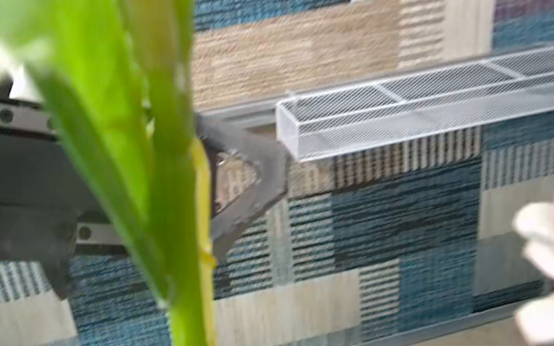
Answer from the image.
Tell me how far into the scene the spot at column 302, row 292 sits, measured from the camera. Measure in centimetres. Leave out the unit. 78.4
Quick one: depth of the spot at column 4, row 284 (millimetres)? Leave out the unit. 618
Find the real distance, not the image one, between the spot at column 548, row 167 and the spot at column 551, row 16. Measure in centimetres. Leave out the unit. 23.0
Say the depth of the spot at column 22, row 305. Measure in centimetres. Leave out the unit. 63.8
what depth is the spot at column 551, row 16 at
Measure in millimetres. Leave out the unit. 745
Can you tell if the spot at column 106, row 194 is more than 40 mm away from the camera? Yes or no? Yes.
